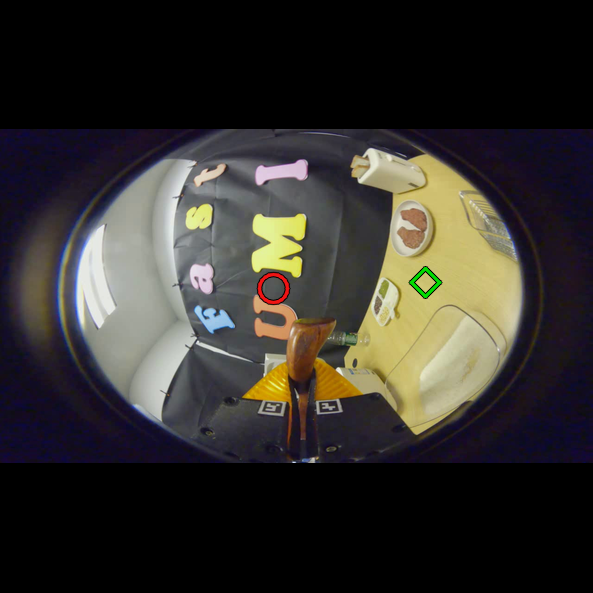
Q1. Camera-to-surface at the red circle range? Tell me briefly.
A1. Depth: 33.6 inches.

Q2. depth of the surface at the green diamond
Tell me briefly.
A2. About 10.8 inches from the camera.

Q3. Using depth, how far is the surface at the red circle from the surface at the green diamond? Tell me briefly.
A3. Roughly 29.5 inches in a straight line.

